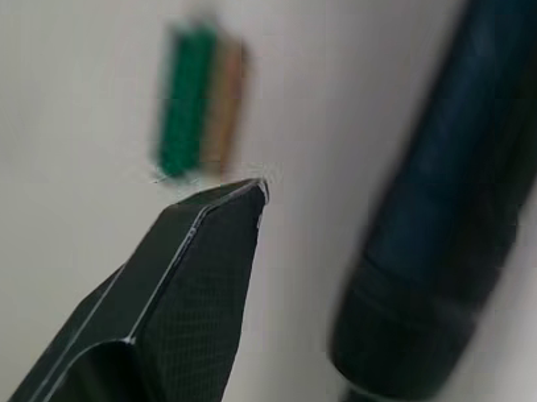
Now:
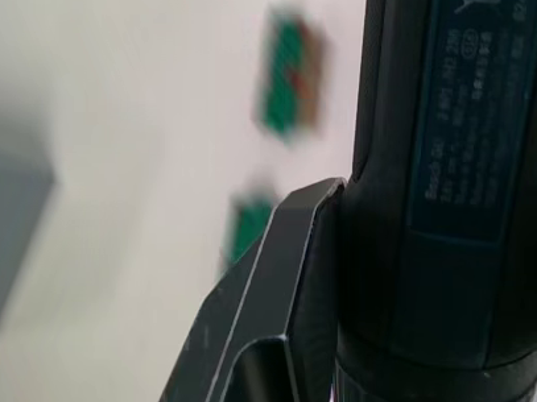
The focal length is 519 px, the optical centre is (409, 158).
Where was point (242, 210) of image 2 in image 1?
[181, 39]
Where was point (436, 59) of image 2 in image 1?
moved
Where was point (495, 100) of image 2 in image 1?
moved
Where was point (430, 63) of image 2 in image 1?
moved
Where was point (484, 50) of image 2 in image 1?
moved
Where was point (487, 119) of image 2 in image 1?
moved
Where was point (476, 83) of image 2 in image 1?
moved
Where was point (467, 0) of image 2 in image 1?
moved
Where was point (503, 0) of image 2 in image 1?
moved
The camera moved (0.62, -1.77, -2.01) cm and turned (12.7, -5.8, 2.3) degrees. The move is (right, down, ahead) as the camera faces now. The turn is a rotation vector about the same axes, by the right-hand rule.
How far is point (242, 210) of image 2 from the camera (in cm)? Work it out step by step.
Match in image 1: (181, 39)
Lens distortion: small
Without the rotation = (181, 39) rotated by (-12.7, 5.8, -2.3) degrees = (244, 166)
Shift in y = 166 - 210 = -44 px
Pixels from centre = 166 - 158 = 8 px
Depth = (focal length * move down - pixels from centre * move ahead) / shift = (519 * (-1.77) - 8 * (-2.01)) / (-44) = (-918.63 - (-16.08)) / (-44) = -902.55 / (-44) = 20.5 cm
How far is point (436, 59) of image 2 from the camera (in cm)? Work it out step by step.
Match in image 1: it moved, so can't triangulate
Estimated depth ~ 6.7 cm
